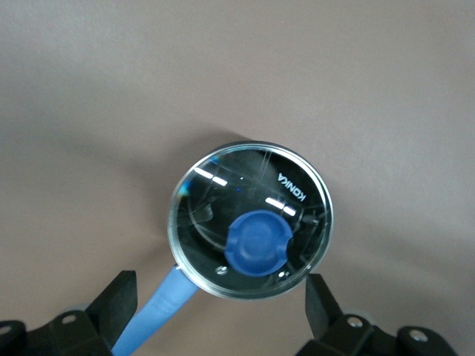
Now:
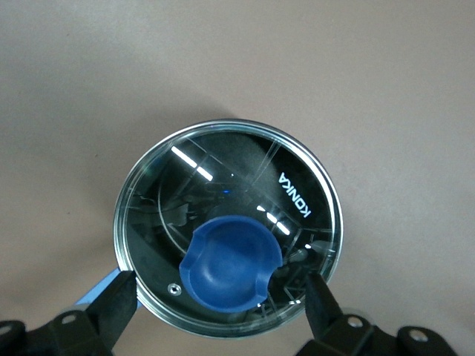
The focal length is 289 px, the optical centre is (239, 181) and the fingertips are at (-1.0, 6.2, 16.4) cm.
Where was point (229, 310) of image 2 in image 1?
[263, 274]
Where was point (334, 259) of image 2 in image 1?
[330, 226]
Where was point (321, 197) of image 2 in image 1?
[311, 183]
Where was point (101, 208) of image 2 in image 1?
[147, 225]
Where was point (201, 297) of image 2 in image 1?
[243, 269]
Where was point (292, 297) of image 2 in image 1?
[307, 261]
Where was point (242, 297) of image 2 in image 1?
[270, 263]
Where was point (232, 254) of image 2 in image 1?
[257, 236]
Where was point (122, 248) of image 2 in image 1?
[178, 250]
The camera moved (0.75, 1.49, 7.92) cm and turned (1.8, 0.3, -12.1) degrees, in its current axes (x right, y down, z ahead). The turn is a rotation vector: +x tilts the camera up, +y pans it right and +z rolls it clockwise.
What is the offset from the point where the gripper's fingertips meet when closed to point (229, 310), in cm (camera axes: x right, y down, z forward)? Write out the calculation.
Same point in image 1: (263, 274)
Lens distortion: small
With the camera's turn undone = (263, 274) rotated by (-1.8, -0.3, 12.1) degrees = (241, 287)
Shift in y = 287 - 310 = -23 px
Pixels from centre = 287 - 181 = 106 px
Depth = (focal length * move down - pixels from centre * move ahead) / shift = (289 * 1.49 - 106 * 7.92) / (-23) = (430.61 - 839.52) / (-23) = -408.91 / (-23) = 17.8 cm
Right of the camera = (x - centre x) * depth / focal length = (229 - 239) * 17.8 / 289 = -0.6 cm
Down from the camera = (y - centre y) * depth / focal length = (310 - 181) * 17.8 / 289 = 7.9 cm
Offset = (right, down, depth) - fingertips = (-0.6, 7.9, 17.8) - (-1.0, 6.2, 16.4) = (0.4, 1.7, 1.4) cm
Between the fingers? no
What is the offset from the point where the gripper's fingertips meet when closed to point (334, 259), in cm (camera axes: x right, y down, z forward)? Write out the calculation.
Same point in image 1: (330, 226)
Lens distortion: small
With the camera's turn undone = (330, 226) rotated by (-1.8, -0.3, 12.1) degrees = (316, 253)
Shift in x = 316 - 334 = -18 px
Pixels from centre = 316 - 239 = 77 px
Depth = (focal length * move right - pixels from centre * move ahead) / shift = (289 * 0.75 - 77 * 7.92) / (-18) = (216.75 - 609.84) / (-18) = -393.09 / (-18) = 21.8 cm
Right of the camera = (x - centre x) * depth / focal length = (334 - 239) * 21.8 / 289 = 7.2 cm
Down from the camera = (y - centre y) * depth / focal length = (259 - 181) * 21.8 / 289 = 5.9 cm
Offset = (right, down, depth) - fingertips = (7.2, 5.9, 21.8) - (-1.0, 6.2, 16.4) = (8.2, -0.3, 5.4) cm
Between the fingers? no
